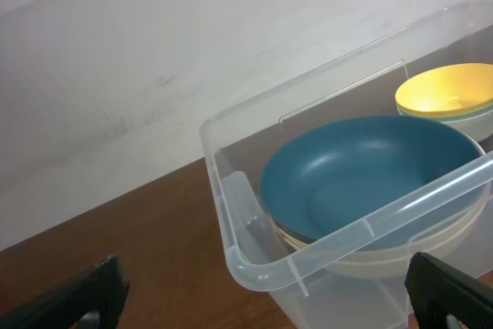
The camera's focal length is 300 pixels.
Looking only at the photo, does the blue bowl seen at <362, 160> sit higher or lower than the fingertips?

In the photo, the blue bowl seen at <362, 160> appears higher than the fingertips.

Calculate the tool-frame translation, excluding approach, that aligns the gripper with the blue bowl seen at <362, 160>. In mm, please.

Move 114 mm to the right and 81 mm down.

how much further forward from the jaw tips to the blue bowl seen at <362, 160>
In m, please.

0.255 m forward.

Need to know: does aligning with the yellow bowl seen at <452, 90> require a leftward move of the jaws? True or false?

false

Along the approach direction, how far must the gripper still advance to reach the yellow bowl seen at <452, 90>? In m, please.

0.333 m forward.

